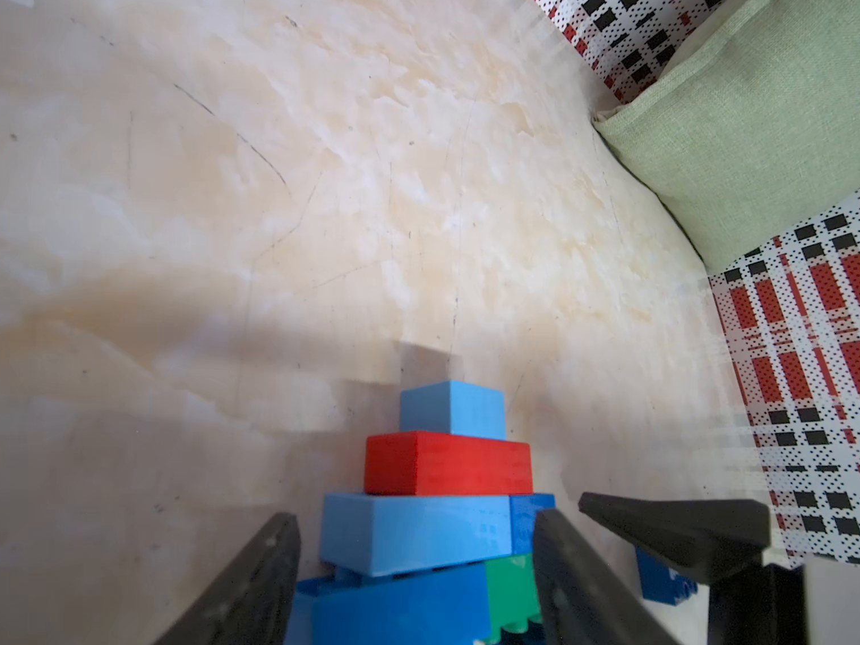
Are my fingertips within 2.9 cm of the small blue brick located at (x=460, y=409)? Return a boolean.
False
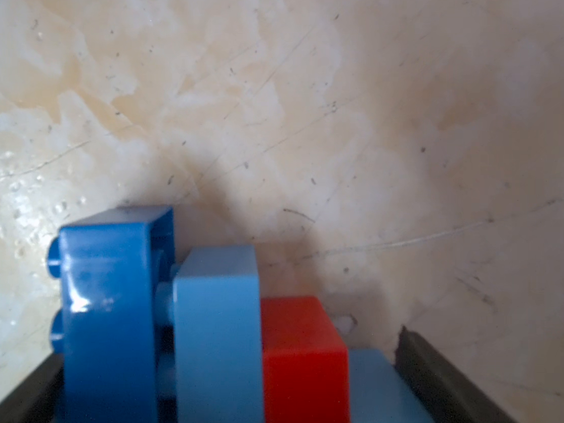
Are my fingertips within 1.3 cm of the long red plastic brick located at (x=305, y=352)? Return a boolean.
False
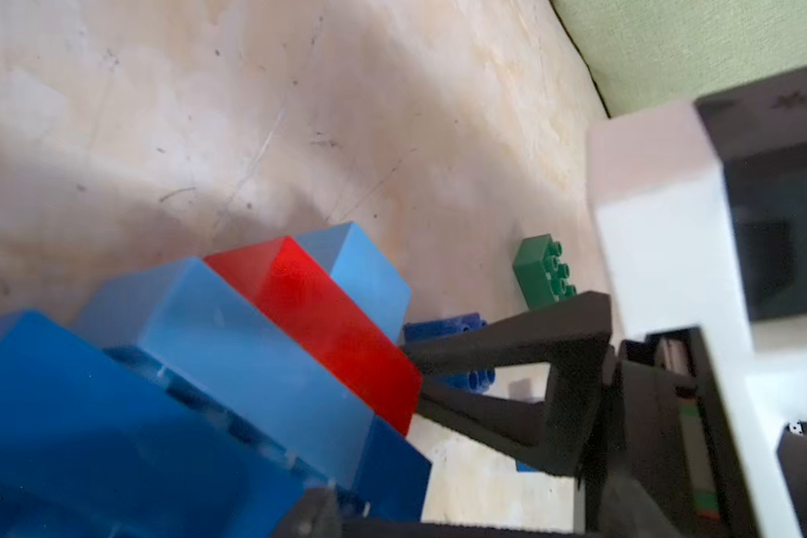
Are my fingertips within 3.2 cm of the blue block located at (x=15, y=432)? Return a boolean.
False
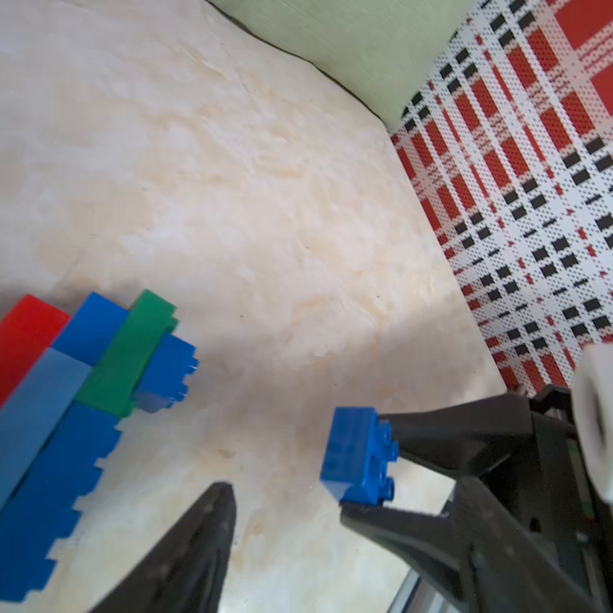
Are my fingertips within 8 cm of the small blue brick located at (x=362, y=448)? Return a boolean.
True
